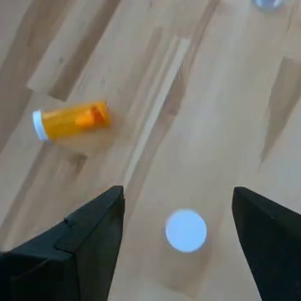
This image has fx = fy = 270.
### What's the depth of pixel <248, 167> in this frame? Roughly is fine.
About 25 cm

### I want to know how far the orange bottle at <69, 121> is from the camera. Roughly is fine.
About 24 cm

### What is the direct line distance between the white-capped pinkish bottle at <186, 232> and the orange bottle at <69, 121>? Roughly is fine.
About 14 cm

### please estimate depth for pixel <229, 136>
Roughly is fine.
About 26 cm

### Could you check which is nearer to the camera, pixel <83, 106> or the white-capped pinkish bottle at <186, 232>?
The white-capped pinkish bottle at <186, 232>

